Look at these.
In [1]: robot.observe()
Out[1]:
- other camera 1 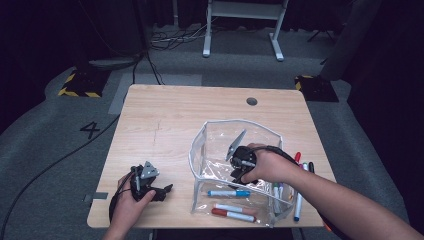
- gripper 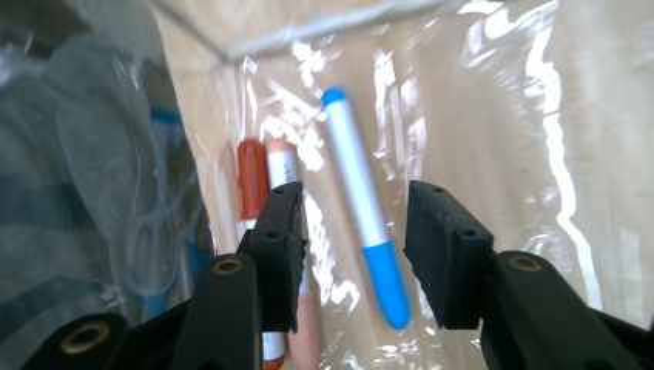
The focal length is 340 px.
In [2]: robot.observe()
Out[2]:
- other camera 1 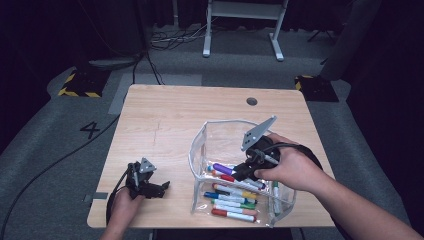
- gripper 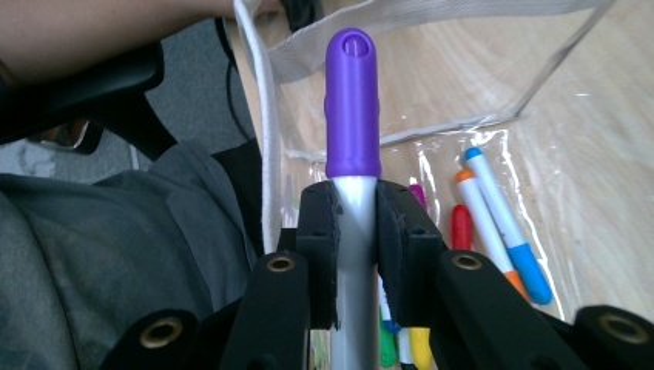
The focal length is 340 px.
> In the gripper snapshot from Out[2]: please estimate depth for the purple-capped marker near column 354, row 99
11.4cm
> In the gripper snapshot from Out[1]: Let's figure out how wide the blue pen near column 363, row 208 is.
1.4cm
